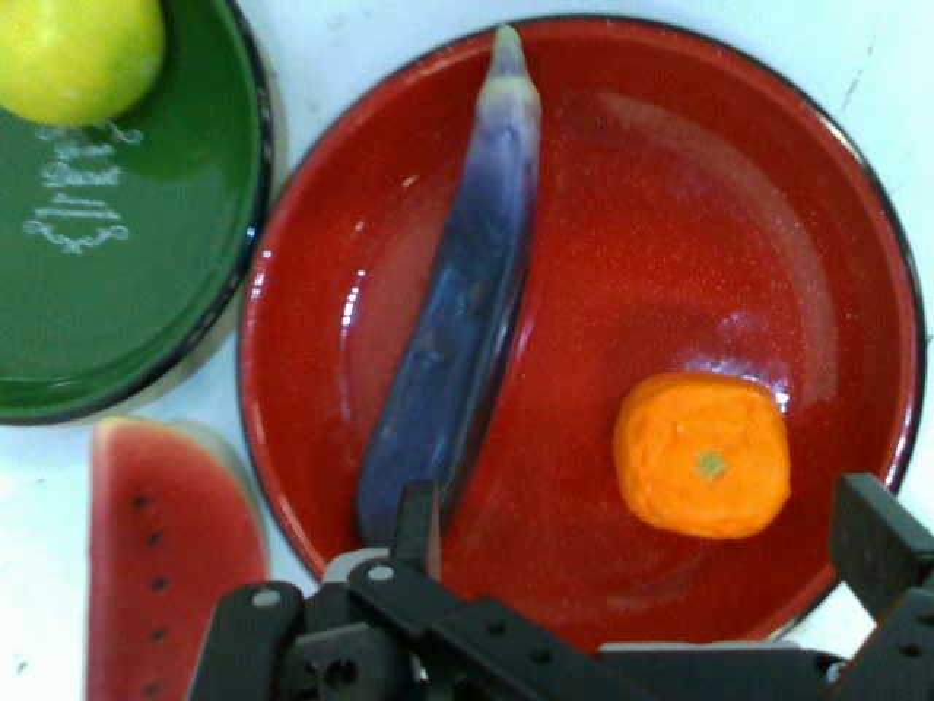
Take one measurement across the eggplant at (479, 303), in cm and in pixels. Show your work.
Actual span ≈ 3.5 cm
Edges: (428, 288), (519, 316)
Span in pixels = √((519 − 428)² + (316 − 288)²) = 95 px
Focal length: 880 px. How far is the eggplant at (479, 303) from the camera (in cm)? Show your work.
Distance from the camera = focal length × actual span ÷ span in pixels = 880 × 3.5 ÷ 95 = 32.4 cm
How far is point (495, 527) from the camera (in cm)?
34.6
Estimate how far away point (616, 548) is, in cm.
33.5
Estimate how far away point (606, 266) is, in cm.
34.4
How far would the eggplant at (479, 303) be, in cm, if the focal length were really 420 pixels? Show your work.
Distance from the camera = focal length × actual span ÷ span in pixels = 420 × 3.5 ÷ 95 = 15.5 cm
